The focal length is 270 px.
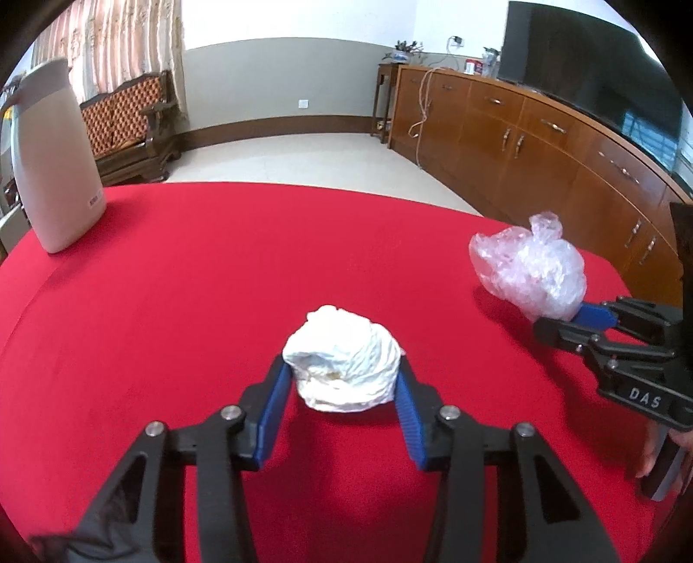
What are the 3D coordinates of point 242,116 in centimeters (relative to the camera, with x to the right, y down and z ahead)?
(-82.0, -154.2, 178.3)

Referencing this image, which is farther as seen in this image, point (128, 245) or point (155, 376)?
point (128, 245)

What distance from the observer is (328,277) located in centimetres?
19.2

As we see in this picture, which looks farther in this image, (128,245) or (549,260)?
(128,245)

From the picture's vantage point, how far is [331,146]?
73.66 inches

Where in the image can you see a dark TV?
(585, 65)

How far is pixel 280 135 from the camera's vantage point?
2.037m

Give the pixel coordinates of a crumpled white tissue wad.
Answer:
(342, 375)

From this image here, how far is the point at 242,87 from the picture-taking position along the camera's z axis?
5.170 ft

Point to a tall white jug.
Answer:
(56, 160)

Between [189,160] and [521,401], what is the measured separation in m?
2.275

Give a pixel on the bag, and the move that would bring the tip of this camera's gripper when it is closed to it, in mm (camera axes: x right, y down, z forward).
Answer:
[533,273], offset (109, -48, -12)

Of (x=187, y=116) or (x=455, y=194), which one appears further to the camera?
(x=187, y=116)

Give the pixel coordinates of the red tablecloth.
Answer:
(173, 303)

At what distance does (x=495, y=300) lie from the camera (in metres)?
0.187

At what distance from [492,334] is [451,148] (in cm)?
156.6

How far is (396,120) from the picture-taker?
1.692 m

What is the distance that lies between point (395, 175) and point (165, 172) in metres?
1.538

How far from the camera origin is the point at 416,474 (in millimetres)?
104

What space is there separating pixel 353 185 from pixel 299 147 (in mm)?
804

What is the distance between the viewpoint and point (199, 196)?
27.7cm

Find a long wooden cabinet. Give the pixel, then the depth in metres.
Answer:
(542, 143), 0.749 metres

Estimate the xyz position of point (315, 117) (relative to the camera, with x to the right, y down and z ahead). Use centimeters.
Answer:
(-20.3, -162.6, 200.7)
